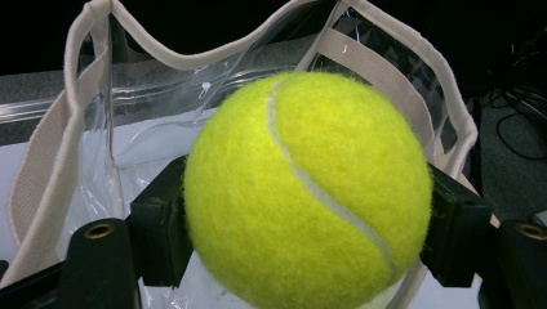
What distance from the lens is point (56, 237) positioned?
0.309ft

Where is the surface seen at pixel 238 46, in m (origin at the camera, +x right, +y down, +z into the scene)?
(-0.023, -0.070, 0.181)

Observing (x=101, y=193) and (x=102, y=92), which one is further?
(x=101, y=193)

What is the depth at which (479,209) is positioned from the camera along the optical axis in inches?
2.63

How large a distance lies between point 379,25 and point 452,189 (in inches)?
7.94

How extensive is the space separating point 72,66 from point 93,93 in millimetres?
63

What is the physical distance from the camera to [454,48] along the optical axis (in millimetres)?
1332

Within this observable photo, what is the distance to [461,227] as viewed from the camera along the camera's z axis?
68 millimetres

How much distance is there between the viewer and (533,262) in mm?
55

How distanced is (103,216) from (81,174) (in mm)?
61

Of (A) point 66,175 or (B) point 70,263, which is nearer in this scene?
(B) point 70,263

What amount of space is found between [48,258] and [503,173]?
154.2cm

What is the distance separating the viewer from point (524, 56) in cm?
138.3

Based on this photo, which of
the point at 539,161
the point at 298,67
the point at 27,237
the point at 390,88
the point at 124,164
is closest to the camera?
the point at 27,237

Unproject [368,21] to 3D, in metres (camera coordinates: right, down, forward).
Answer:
(0.085, -0.120, 0.250)

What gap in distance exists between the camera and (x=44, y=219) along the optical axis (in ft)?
0.296

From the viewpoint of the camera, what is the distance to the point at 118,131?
0.344 meters
